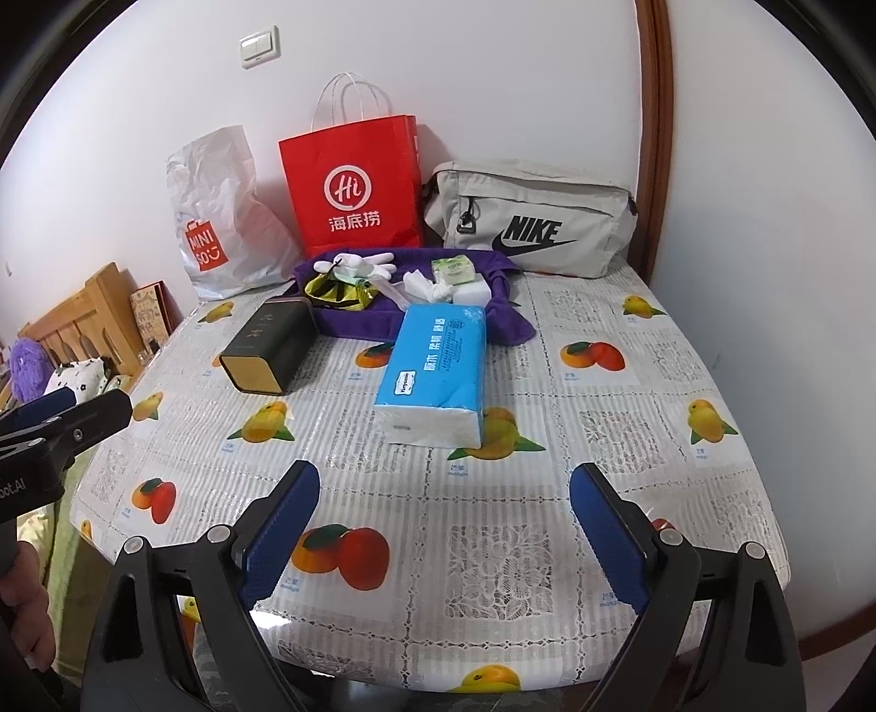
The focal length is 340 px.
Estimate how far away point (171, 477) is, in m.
0.275
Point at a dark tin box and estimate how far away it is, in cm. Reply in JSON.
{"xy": [268, 345], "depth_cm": 33.8}
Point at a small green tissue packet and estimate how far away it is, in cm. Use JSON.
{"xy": [451, 269], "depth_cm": 43.2}
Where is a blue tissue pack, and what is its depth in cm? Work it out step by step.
Pixel: (432, 372)
Endpoints: (385, 369), (483, 376)
Span in the image = sqrt((483 - 385)**2 + (376 - 369)**2) = 98 px
Physical span ~ 8.9 cm
Distance from the camera = focal length * physical span / span in the image = 340 * 8.9 / 98 = 30.9 cm
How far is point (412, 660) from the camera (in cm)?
16.7
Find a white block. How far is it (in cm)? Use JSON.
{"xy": [473, 291], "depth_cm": 42.2}
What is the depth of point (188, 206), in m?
0.406
